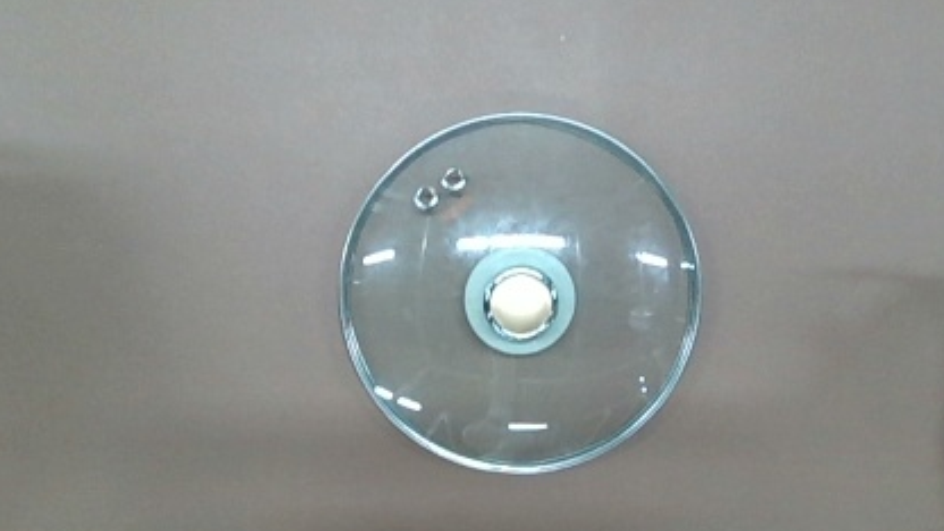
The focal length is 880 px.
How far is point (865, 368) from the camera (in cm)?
60.3
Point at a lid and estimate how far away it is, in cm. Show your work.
Position in the image: (523, 289)
Edges: (341, 293), (700, 293)
Apparent span = 700 − 341 = 359 px
Physical span ≈ 24.2 cm
Depth = focal length × physical span ÷ apparent span = 880 × 24.2 ÷ 359 = 59.3 cm
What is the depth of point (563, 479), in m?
0.611
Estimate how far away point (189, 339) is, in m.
0.599
